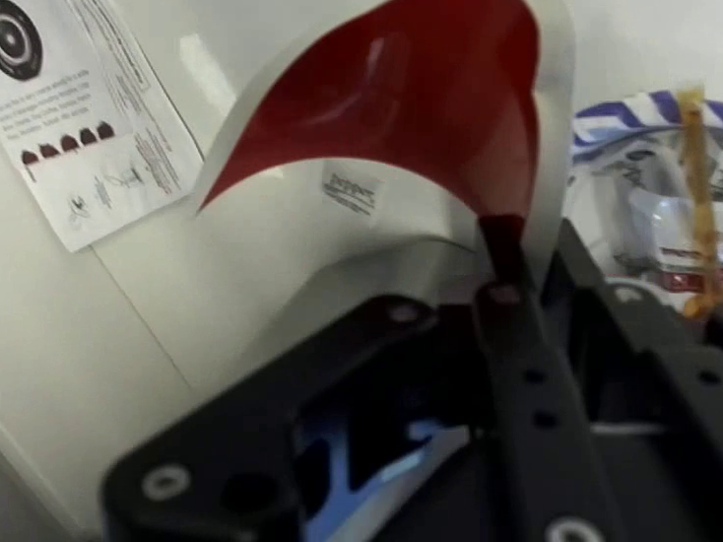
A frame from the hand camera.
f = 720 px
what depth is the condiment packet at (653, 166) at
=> 0.243 m.
